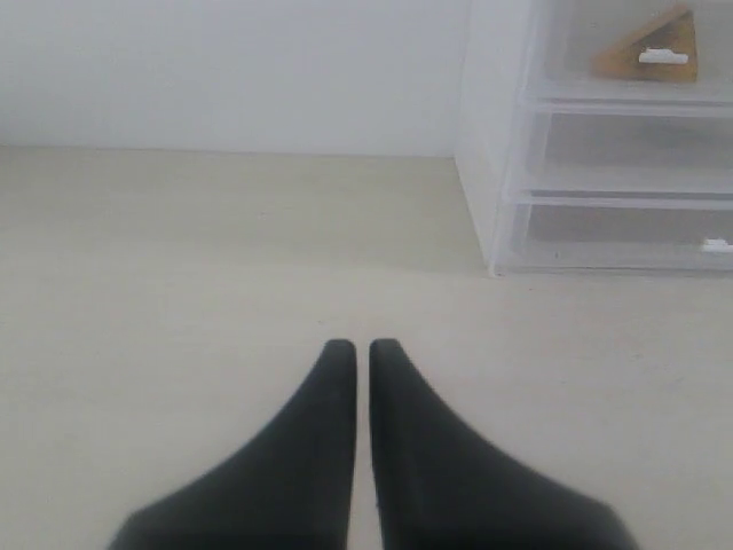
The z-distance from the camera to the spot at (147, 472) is 311 millimetres.
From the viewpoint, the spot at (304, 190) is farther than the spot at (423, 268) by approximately 123 millimetres.
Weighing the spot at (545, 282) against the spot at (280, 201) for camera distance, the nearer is the spot at (545, 282).
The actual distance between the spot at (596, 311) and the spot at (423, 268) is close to 140 millimetres.
